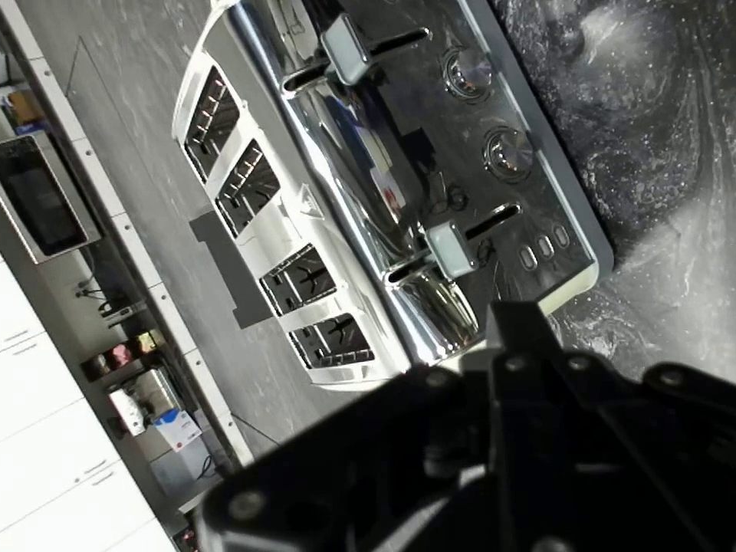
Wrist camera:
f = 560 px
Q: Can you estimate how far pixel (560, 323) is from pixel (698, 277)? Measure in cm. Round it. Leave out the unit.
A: 13
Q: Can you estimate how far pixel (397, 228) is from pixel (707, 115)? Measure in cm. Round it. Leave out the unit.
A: 18
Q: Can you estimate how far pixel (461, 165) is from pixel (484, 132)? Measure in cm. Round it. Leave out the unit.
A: 3
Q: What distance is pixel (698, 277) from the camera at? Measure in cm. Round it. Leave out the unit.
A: 34
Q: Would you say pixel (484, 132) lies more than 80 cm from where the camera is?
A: no
